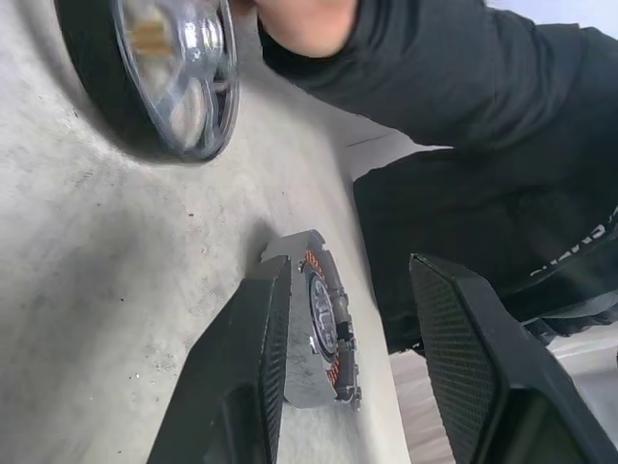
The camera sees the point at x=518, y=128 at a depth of 38 centimetres.
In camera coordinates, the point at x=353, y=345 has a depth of 25 centimetres.
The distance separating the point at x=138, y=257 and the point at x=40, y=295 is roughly 3 centimetres.
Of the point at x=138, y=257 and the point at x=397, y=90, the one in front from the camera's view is the point at x=138, y=257.
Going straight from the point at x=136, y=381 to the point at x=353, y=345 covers 17 centimetres.
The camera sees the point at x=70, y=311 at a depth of 9 centimetres.
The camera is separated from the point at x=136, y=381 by 10 centimetres.
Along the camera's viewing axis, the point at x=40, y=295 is 8 centimetres out.
